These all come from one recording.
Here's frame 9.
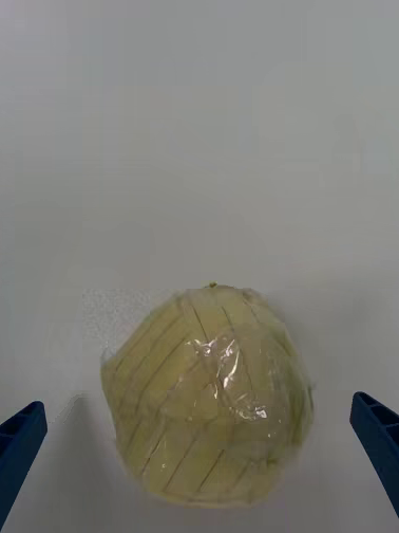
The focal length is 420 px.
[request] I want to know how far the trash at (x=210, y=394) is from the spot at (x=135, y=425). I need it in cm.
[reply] 2.6 centimeters.
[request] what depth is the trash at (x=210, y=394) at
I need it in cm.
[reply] 10.5 centimeters.
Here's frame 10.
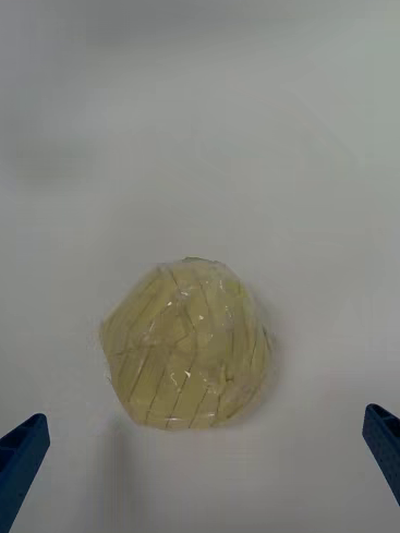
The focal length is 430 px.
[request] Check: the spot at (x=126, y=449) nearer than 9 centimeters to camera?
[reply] No.
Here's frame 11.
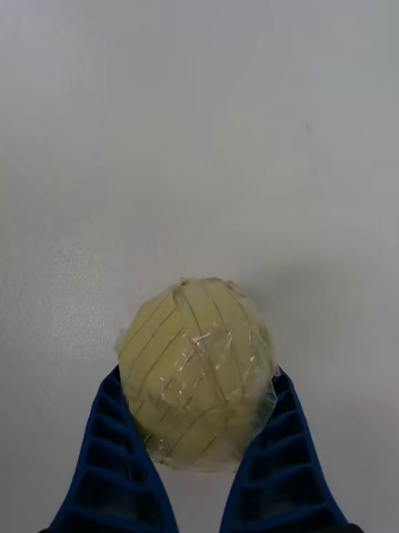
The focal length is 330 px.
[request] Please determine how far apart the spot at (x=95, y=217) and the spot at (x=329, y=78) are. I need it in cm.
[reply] 15.5 centimeters.
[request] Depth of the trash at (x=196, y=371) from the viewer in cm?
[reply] 9.4 centimeters.
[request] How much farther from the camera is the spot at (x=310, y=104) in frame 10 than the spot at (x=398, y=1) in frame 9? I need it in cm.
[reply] 3.7 centimeters.
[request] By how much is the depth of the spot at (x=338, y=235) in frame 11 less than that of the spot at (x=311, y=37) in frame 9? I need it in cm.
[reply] 3.7 centimeters.
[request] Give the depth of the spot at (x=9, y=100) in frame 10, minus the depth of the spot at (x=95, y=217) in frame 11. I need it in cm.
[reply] 9.0 centimeters.
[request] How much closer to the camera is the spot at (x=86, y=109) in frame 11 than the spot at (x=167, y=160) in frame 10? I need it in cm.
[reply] 6.7 centimeters.
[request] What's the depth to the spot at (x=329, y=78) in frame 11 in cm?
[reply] 18.7 centimeters.
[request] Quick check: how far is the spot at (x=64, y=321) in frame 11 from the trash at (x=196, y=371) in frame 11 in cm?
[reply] 8.7 centimeters.
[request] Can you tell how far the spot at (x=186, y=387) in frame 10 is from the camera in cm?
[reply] 14.3 centimeters.
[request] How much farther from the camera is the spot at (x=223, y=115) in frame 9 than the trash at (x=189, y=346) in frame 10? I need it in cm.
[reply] 5.5 centimeters.
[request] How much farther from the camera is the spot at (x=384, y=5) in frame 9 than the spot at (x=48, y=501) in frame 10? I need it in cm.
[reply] 3.9 centimeters.
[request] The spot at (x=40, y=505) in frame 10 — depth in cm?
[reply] 17.6 centimeters.
